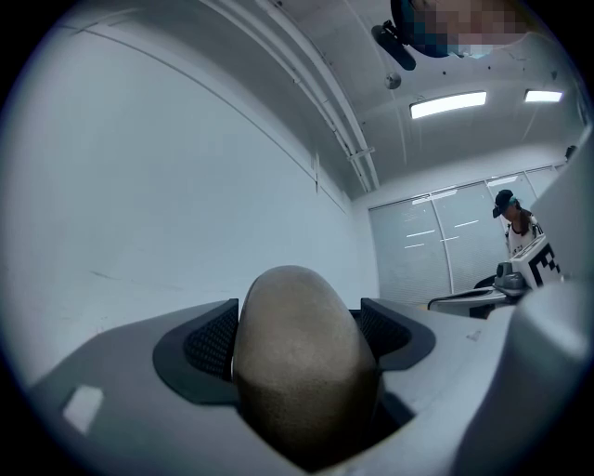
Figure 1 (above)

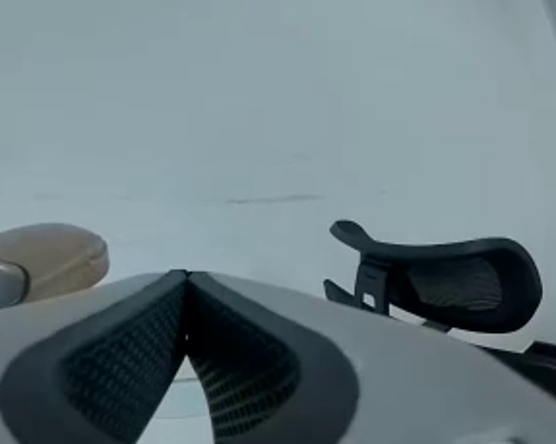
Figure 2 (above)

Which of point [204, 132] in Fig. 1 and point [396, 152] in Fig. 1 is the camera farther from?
Point [396, 152] in Fig. 1 is the more distant one.
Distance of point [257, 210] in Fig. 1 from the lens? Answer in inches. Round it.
Roughly 29 inches from the viewpoint.
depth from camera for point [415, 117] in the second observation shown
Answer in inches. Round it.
38 inches from the camera.
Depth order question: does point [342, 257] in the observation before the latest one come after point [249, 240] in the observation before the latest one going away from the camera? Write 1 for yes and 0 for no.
1
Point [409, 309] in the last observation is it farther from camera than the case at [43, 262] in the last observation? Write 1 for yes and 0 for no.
1
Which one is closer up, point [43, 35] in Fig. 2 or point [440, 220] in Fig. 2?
Point [43, 35] in Fig. 2 sits closer.
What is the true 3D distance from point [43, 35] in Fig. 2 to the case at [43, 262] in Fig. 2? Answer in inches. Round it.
About 27 inches apart.
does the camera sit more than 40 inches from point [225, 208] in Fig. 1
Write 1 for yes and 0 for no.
0
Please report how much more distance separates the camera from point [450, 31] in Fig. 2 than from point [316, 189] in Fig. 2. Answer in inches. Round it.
The gap is 11 inches.
